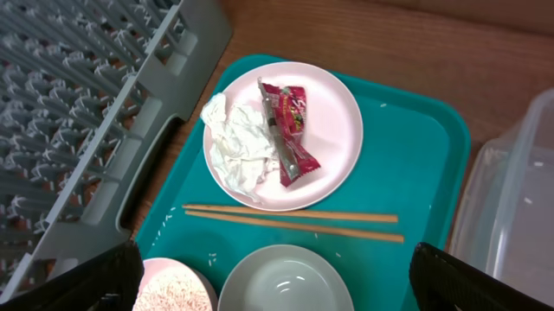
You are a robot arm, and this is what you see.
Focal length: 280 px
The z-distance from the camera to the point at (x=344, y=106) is 31.9 cm.
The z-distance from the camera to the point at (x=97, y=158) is 28.3 cm.
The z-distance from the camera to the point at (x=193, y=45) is 34.9 cm.
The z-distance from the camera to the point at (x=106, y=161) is 29.6 cm.
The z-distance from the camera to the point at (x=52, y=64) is 41.5 cm.
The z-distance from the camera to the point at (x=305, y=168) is 26.6 cm.
